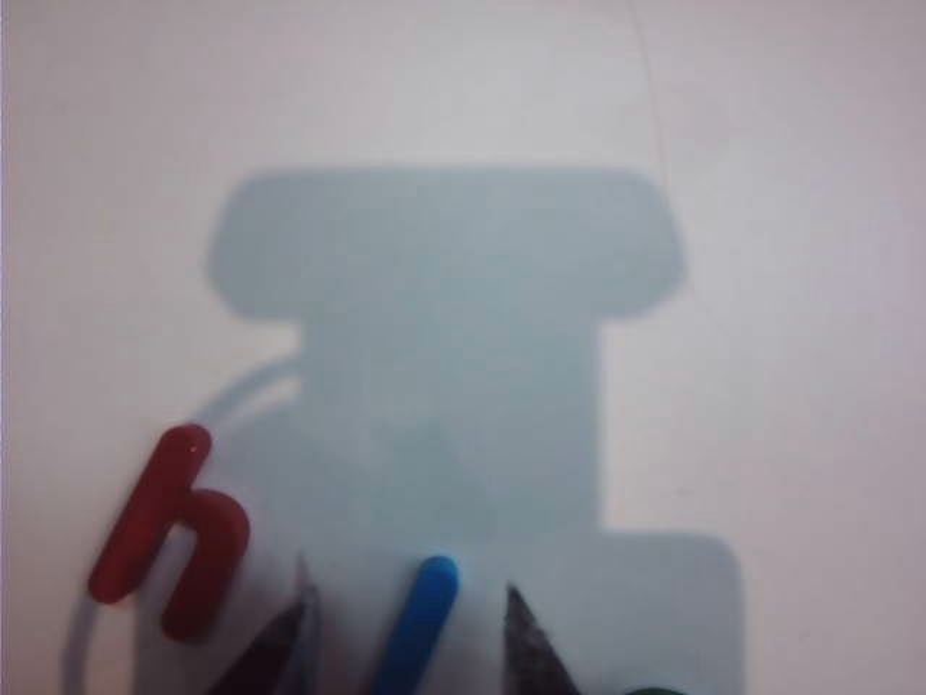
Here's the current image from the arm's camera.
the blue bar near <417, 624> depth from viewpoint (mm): 108
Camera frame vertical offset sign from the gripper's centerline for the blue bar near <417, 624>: down
